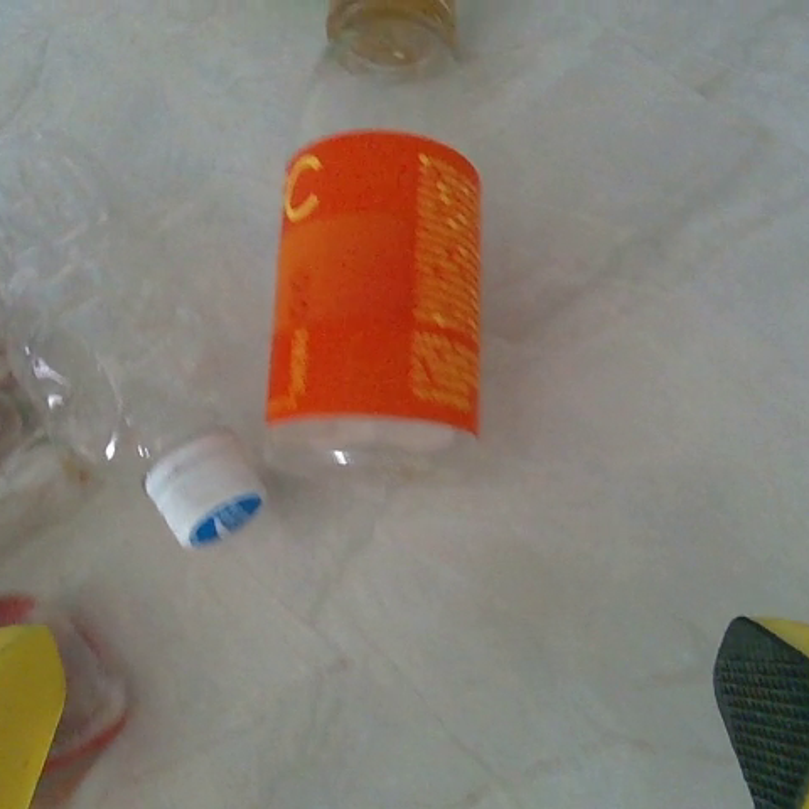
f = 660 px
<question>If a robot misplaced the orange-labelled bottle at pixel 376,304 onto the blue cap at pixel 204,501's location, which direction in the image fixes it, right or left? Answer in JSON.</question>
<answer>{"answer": "right"}</answer>
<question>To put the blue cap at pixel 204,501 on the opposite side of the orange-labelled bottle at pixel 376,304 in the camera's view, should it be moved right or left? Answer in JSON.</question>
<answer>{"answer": "right"}</answer>
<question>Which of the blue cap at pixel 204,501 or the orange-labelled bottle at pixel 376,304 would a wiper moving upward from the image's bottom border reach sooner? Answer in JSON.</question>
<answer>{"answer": "the blue cap"}</answer>
